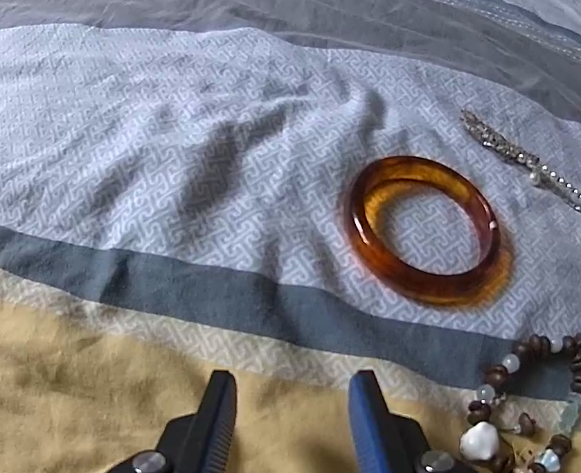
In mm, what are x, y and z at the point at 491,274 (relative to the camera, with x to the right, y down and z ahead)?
(89, 16, 174)

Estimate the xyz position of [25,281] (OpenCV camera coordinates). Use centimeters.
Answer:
(-11.3, 1.7, 15.6)

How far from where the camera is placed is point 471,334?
0.16 m

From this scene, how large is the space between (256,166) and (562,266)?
16.4 cm

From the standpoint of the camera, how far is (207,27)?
273 mm

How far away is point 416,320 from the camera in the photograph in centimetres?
16.5

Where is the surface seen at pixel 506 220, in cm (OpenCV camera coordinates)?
(11.1, -1.0, 20.0)

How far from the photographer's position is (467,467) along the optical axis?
71 mm

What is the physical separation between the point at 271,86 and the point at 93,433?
0.20 m

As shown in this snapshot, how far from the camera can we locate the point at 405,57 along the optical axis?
268 mm

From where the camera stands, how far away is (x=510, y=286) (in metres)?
0.18

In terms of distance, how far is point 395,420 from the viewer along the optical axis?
9.2 centimetres

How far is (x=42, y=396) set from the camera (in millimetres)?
132

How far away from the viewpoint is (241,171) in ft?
0.65

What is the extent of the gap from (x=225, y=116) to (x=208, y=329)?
11.5cm

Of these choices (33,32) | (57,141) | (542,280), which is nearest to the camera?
(542,280)

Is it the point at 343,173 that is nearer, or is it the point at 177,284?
the point at 177,284

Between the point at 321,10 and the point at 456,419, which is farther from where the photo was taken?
the point at 321,10

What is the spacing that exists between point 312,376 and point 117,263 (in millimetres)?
91

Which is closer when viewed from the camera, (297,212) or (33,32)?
(297,212)

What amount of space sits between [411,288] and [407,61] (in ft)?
0.56

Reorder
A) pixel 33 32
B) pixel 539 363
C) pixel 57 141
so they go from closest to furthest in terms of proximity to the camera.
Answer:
pixel 539 363, pixel 57 141, pixel 33 32

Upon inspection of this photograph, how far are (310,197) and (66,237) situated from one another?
11.1 cm
